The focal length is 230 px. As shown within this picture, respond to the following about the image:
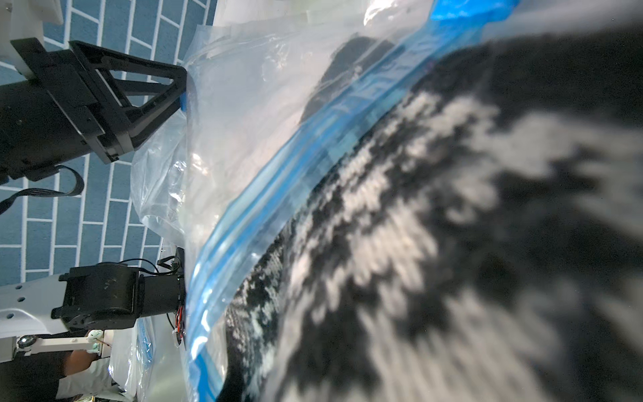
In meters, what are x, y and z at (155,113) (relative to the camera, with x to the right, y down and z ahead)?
(-0.149, -0.077, 0.200)

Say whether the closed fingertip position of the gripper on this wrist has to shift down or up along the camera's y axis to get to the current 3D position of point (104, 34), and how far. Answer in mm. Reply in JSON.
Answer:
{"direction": "up", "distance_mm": 351}

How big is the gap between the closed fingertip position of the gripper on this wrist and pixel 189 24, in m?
0.635

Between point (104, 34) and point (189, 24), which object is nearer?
point (104, 34)

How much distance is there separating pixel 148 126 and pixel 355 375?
243 mm

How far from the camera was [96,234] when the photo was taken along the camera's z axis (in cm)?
52.9

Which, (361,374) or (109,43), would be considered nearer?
(361,374)

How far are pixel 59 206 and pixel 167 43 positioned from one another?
1.291 feet

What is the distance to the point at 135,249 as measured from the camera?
1.932 feet

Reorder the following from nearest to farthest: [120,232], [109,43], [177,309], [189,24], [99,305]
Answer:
[99,305]
[177,309]
[109,43]
[189,24]
[120,232]

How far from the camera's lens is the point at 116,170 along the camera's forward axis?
0.501m

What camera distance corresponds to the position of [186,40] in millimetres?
491

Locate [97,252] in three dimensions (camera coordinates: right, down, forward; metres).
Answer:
(-0.547, 0.102, 0.545)

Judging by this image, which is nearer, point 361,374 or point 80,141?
point 361,374

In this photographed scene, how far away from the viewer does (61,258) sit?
20.14 inches

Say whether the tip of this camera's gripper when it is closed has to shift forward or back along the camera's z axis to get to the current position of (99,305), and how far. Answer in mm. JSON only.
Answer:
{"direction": "forward", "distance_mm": 211}

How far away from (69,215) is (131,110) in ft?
1.669

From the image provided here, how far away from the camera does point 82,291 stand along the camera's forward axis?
0.997 ft

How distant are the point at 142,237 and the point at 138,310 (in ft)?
1.015

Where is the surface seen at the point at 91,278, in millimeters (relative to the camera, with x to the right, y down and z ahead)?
(-327, 94, 317)

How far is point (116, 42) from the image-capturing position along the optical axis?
0.433 meters

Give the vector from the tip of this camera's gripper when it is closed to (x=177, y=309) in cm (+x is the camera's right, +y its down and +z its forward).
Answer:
(-24.8, 11.2, 28.7)

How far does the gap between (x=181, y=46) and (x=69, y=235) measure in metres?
0.464

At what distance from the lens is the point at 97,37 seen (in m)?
0.417

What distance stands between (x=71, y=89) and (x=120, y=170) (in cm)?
45.1

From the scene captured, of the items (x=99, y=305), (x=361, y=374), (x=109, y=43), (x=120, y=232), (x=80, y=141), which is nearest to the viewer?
(x=361, y=374)

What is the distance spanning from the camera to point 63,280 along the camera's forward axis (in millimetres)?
299
